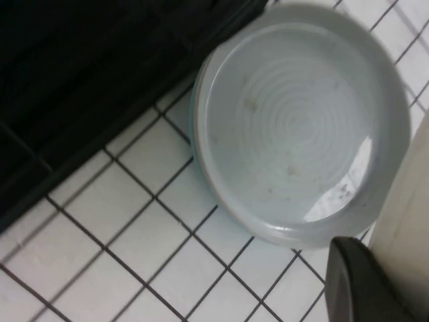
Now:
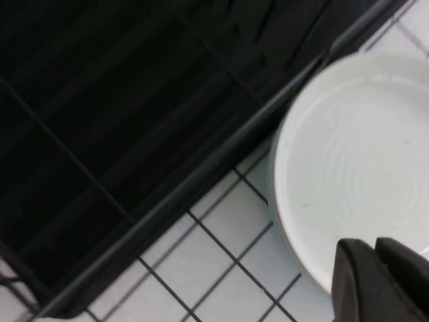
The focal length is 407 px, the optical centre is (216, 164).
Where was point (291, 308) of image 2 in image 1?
[208, 237]
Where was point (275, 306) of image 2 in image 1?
[192, 237]
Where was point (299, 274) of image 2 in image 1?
[216, 205]
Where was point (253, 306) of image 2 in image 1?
[170, 240]
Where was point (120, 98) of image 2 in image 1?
out of view
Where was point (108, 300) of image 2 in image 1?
[11, 242]
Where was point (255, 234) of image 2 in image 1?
[174, 169]
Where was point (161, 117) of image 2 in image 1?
[68, 31]
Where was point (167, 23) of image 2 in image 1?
out of view
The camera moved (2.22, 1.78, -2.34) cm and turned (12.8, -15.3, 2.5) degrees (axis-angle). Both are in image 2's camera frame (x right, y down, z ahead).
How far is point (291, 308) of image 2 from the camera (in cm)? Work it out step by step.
Match in image 1: (208, 237)
Lens distortion: small
Corrected for the turn = (208, 237) rotated by (-12.8, 15.3, -2.5) degrees = (328, 339)
Parallax in x = 328 - 291 = 37 px
Pixels from centre = 328 - 216 = 112 px
Depth = (focal length * move right - pixels from centre * move ahead) / parallax = (407 * 2.22 - 112 * (-2.34)) / 37 = (903.54 - (-262.08)) / 37 = 1165.62 / 37 = 31.5 cm
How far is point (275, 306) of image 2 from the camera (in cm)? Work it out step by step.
Match in image 1: (192, 237)
Lens distortion: small
Corrected for the turn = (192, 237) rotated by (-12.8, 15.3, -2.5) degrees = (310, 338)
Parallax in x = 310 - 275 = 35 px
Pixels from centre = 310 - 216 = 94 px
Depth = (focal length * move right - pixels from centre * move ahead) / parallax = (407 * 2.22 - 94 * (-2.34)) / 35 = (903.54 - (-219.96)) / 35 = 1123.5 / 35 = 32.1 cm
